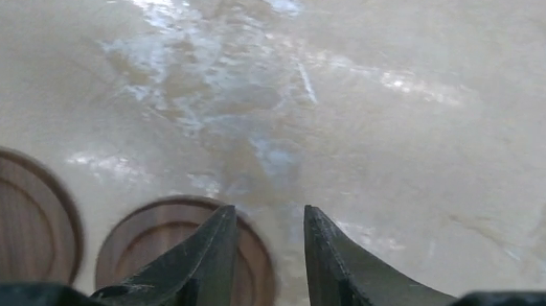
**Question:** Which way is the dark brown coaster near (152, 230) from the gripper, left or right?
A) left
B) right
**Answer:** A

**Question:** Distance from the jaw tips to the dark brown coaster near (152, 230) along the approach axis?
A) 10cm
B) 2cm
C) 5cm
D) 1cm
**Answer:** B

